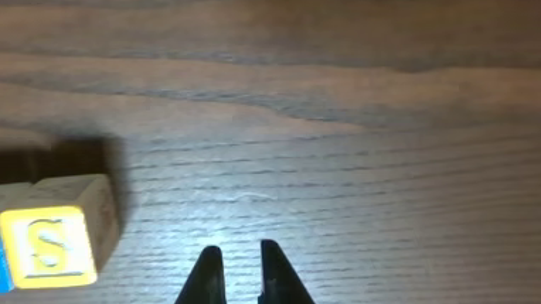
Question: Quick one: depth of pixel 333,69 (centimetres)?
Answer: approx. 16.6 cm

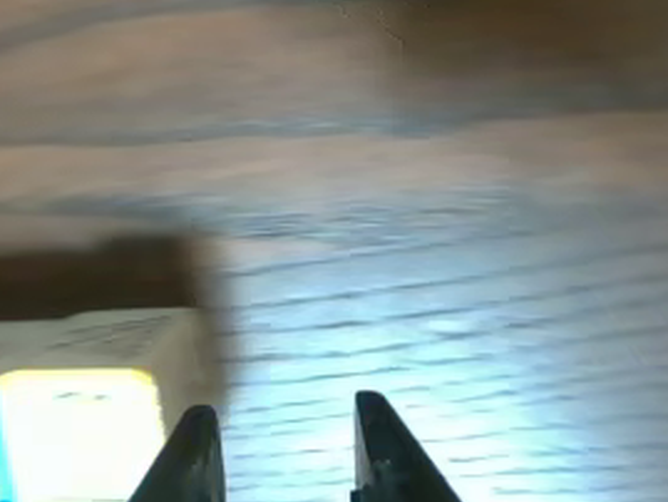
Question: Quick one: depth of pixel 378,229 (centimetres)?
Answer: approx. 15.6 cm

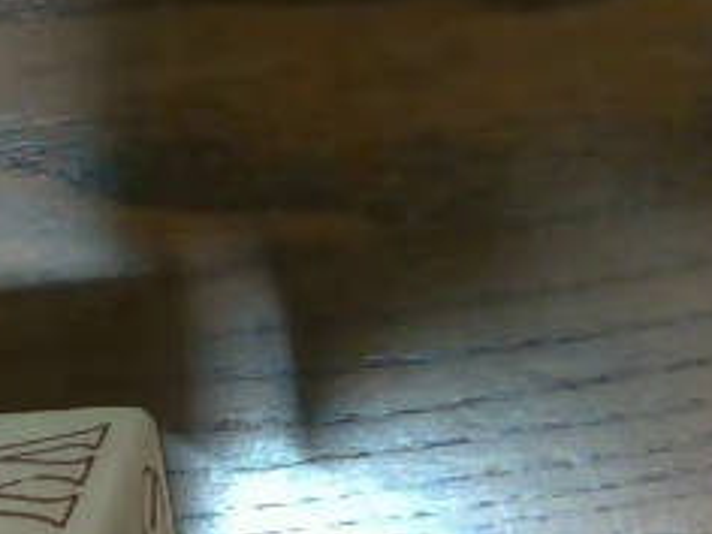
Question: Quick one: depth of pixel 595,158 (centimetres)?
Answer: approx. 10.2 cm

